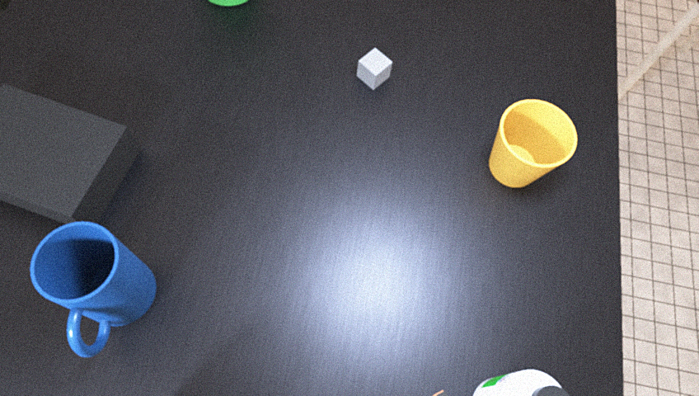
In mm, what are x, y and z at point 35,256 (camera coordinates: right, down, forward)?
(-267, 50, 437)

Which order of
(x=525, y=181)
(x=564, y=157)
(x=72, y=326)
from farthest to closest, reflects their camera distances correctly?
(x=525, y=181)
(x=564, y=157)
(x=72, y=326)

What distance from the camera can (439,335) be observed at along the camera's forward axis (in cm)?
54.3

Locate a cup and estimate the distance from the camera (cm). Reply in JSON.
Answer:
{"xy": [532, 142], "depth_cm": 62.1}

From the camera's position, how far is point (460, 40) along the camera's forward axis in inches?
27.61

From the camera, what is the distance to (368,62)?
2.101 ft

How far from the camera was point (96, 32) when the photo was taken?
0.670m

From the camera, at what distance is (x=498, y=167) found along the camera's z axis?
597 mm

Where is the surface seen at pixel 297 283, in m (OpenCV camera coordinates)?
(-0.056, 0.092, 0.556)

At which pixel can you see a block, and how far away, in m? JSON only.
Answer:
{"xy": [374, 68], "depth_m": 0.637}

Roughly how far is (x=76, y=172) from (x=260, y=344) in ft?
0.858

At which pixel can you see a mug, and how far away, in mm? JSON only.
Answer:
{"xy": [82, 271], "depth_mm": 518}

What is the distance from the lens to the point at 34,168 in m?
0.534

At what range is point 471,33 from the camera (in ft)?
2.321

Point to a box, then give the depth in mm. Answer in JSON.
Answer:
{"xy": [60, 157], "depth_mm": 541}

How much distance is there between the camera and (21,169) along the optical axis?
0.533m

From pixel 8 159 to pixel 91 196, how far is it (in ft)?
0.305

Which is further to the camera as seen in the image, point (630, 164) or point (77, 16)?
point (630, 164)

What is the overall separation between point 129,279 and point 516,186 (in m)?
0.435

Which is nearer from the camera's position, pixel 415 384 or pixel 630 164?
pixel 415 384

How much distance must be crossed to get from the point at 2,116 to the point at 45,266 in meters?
0.210
